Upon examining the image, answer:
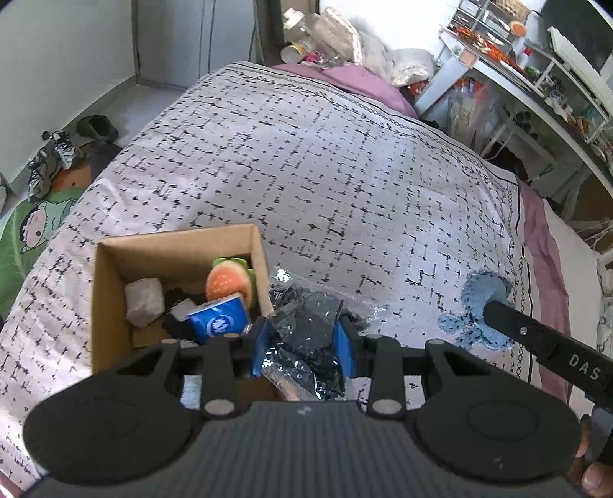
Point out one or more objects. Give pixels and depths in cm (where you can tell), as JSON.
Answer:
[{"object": "white wad", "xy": [143, 301], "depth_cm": 25.3}, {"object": "cluttered white desk", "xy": [555, 88]}, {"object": "burger-shaped plush", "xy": [229, 281], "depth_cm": 26.8}, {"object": "pink sheet", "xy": [360, 82], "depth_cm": 63.1}, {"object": "open cardboard box", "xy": [111, 306], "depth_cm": 22.2}, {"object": "blue tissue pack", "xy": [220, 320], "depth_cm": 24.6}]

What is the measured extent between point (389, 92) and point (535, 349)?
2.380 feet

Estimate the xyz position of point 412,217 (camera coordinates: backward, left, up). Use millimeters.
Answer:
(-412, -167, 59)

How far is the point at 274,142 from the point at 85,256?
339mm

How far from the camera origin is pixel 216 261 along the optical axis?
279 millimetres

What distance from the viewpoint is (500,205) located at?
1.671 feet

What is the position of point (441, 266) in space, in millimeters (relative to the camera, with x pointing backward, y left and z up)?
(-378, -199, -16)

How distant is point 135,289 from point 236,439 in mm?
262

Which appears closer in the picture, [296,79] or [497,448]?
[497,448]

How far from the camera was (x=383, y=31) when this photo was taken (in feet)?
2.574

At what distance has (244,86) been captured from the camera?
0.514 m

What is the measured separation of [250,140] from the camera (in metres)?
0.442

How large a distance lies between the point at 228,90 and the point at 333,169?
0.281m

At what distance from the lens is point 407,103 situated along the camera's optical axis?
65.9 cm

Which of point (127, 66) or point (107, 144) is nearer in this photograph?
point (107, 144)

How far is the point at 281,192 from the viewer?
15.58 inches

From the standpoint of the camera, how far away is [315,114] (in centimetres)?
50.4

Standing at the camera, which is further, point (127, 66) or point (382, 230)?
point (127, 66)
